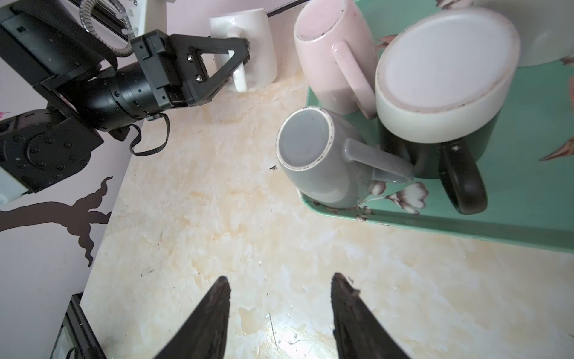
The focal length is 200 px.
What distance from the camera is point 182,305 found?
0.332 metres

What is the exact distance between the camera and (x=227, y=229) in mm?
323

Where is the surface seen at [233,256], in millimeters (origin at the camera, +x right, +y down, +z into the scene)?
(-68, 121, 301)

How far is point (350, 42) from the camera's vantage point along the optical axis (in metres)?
0.181

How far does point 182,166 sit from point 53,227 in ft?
1.428

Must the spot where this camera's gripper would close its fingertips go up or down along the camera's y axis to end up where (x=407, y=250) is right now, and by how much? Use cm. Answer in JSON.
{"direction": "down", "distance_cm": 2.1}

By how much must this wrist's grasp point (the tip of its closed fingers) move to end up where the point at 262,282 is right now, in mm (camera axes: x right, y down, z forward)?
(-20, 87, 170)

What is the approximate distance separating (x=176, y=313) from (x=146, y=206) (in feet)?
0.816

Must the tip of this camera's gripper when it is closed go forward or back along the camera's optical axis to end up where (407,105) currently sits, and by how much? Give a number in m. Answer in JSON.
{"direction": "forward", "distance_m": 0.029}

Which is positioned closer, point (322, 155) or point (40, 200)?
point (322, 155)

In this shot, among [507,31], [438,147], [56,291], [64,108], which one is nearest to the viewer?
[507,31]

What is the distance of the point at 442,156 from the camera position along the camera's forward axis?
142 mm

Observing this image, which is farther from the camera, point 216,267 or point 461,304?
point 216,267

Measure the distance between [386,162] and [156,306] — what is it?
0.440 metres

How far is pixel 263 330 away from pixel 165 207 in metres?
0.314

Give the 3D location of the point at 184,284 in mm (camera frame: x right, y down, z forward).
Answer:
(-159, 181, 341)

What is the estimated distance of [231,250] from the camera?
12.07 inches

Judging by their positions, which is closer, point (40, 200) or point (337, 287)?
point (337, 287)

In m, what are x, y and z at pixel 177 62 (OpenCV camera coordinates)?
(-0.110, -0.111, 0.220)

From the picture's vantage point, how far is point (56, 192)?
538 mm

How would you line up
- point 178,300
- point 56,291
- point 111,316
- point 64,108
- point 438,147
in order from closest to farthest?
point 438,147 < point 64,108 < point 178,300 < point 111,316 < point 56,291

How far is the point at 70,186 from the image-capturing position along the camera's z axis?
558 mm

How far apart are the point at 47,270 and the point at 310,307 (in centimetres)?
73.4

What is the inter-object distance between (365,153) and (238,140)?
254mm

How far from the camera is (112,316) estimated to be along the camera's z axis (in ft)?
1.427

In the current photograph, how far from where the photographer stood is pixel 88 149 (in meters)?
0.230

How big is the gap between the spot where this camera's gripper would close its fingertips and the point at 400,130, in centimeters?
12.5
